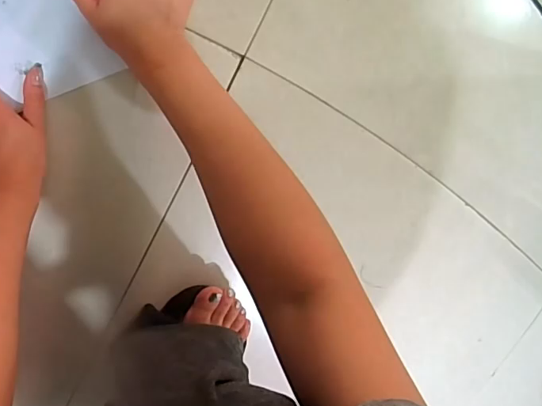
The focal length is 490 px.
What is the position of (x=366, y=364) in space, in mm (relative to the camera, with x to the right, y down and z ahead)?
(62, 93, 280)

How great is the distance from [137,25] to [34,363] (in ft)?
1.392

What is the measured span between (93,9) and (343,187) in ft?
1.081

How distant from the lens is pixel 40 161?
382 millimetres

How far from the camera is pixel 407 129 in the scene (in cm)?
55.8

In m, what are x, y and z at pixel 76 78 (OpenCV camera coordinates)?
(-0.164, -0.115, 0.396)

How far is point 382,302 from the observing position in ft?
2.178

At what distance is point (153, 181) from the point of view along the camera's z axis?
465 mm

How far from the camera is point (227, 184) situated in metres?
0.355

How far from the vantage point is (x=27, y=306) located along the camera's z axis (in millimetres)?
480

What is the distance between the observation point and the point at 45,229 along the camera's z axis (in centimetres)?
44.6

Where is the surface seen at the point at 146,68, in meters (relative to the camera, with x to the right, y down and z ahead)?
(-0.092, -0.109, 0.368)

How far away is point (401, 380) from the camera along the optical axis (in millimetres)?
288

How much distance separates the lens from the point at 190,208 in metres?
0.494
